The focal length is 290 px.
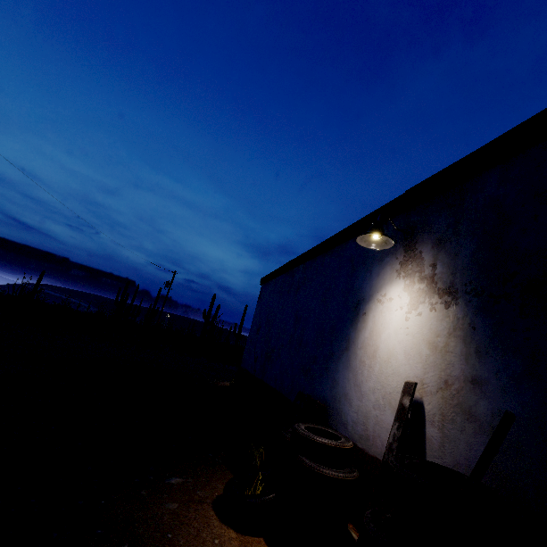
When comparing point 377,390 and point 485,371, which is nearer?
point 485,371

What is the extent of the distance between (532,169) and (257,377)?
7.51 metres

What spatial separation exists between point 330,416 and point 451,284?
2626 millimetres

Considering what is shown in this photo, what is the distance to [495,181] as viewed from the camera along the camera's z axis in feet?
9.30

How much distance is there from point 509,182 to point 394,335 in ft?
6.48

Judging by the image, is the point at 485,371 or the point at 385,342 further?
the point at 385,342

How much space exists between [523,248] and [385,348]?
1813 mm

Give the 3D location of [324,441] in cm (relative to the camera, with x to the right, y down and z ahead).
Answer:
(52, 172, 292)

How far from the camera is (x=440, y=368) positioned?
279 cm

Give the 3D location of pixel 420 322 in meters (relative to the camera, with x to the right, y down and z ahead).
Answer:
(1.66, 0.55, 3.20)

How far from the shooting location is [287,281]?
832 cm

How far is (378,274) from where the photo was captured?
422 centimetres

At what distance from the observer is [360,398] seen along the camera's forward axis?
3.76m

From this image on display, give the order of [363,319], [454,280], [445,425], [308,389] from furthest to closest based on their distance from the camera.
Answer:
[308,389] > [363,319] > [454,280] > [445,425]

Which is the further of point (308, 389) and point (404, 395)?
point (308, 389)

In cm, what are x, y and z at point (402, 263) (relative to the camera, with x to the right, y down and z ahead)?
(173, -13, 378)

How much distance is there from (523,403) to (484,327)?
2.12 feet

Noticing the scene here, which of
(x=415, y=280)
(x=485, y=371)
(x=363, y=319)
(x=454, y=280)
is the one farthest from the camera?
(x=363, y=319)

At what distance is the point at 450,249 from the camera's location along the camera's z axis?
3.11 metres

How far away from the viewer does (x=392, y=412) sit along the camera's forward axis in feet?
10.5

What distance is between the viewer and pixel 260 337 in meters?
9.29

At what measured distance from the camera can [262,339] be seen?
894 cm

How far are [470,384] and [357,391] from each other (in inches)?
64.9
